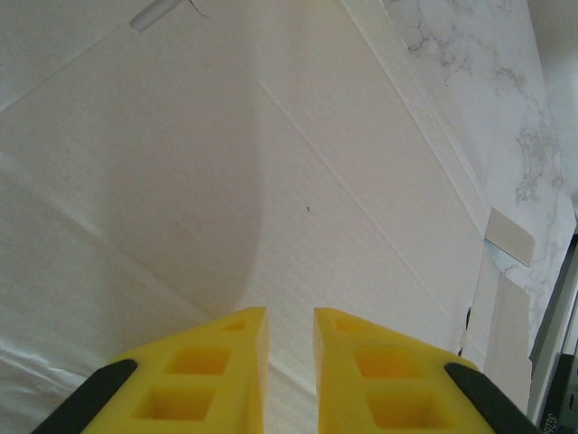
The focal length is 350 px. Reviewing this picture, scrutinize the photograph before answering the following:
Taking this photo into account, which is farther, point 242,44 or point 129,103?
point 242,44

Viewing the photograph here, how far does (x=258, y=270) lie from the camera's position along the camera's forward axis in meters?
0.105

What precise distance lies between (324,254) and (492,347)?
5.99 inches

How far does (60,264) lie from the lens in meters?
0.073

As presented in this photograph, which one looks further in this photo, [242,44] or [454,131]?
[454,131]

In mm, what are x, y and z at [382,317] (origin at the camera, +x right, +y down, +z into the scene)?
(38, 41, 143)

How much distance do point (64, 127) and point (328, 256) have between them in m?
0.087

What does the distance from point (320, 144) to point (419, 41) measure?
0.109m

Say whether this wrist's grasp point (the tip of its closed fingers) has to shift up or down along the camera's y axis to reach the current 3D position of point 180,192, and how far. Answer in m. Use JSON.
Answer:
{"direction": "up", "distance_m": 0.036}

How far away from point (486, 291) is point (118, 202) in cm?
21.5

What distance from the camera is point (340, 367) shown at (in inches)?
2.48

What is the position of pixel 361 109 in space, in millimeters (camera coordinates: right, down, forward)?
(31, -44, 148)

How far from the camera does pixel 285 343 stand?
0.109 metres

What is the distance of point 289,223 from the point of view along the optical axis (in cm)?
11.5

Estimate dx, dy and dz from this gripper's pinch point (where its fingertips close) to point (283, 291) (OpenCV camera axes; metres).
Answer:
(-0.002, -0.006, 0.015)

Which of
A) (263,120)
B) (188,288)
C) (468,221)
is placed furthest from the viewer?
(468,221)

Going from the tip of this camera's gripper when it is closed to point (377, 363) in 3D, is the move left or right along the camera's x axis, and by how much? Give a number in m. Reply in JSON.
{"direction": "right", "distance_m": 0.017}

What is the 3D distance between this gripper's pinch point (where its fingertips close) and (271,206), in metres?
0.037

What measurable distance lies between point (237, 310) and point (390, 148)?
10.3 cm

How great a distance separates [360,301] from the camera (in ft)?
0.442

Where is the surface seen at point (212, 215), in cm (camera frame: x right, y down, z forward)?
(-2.1, 0.0, 9.7)

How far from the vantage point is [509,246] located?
0.244 m

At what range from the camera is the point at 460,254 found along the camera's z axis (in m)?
0.196

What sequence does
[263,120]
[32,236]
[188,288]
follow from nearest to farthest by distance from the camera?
[32,236] < [188,288] < [263,120]

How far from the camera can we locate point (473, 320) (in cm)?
19.8

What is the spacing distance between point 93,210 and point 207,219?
28 millimetres

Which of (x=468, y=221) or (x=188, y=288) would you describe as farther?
(x=468, y=221)
